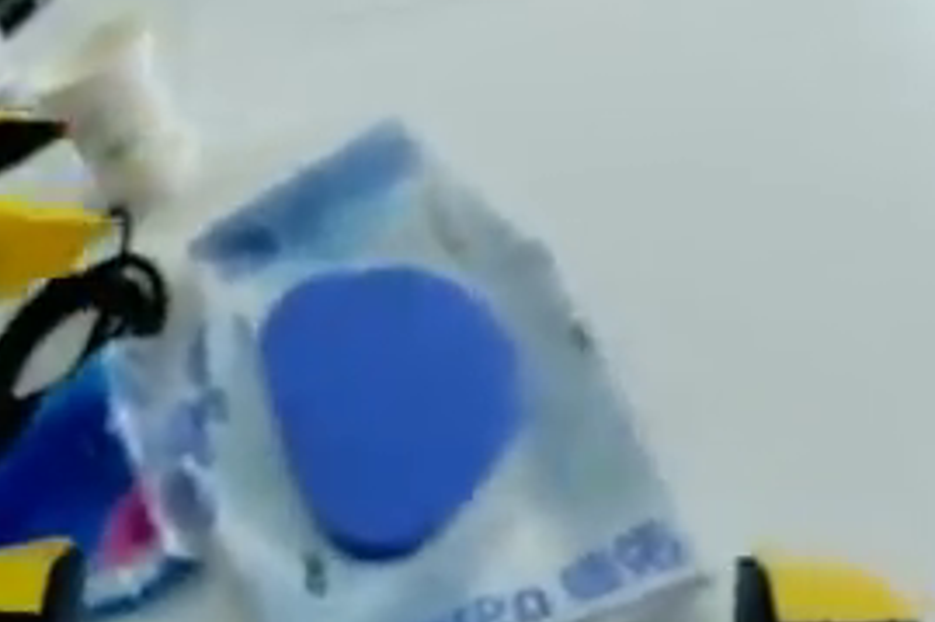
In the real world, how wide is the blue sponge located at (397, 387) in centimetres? 7.3 centimeters
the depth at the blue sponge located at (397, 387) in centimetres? 21.6 centimeters
